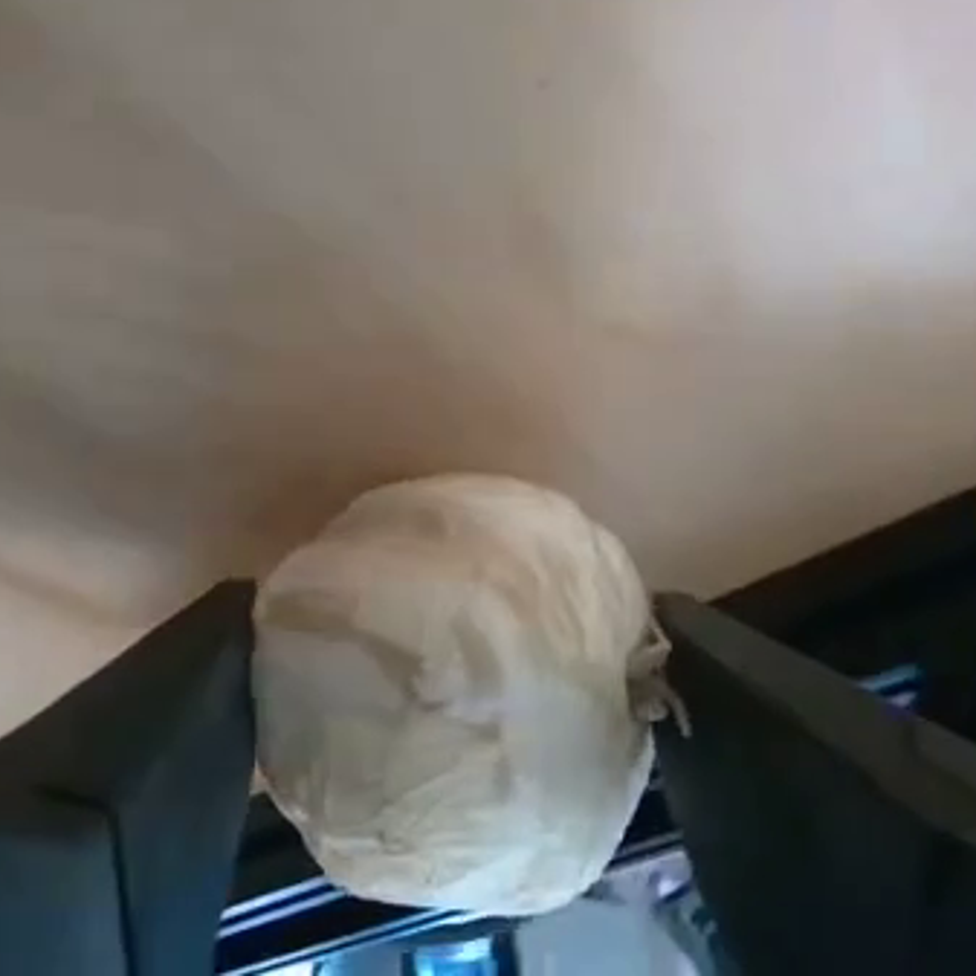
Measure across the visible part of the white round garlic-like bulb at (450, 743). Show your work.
True size ≈ 4.5 cm
Edges: (447, 904), (457, 475)
Apparent size = √((457 − 447)² + (904 − 475)²) = 429 px
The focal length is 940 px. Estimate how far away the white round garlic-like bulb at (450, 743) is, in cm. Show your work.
Distance from the camera = focal length × true size ÷ apparent size = 940 × 4.5 ÷ 429 = 9.9 cm
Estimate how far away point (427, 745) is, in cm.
9.0
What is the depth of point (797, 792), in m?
0.074
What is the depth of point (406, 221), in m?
0.081
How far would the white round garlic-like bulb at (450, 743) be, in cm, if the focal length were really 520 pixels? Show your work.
Distance from the camera = focal length × true size ÷ apparent size = 520 × 4.5 ÷ 429 = 5.5 cm
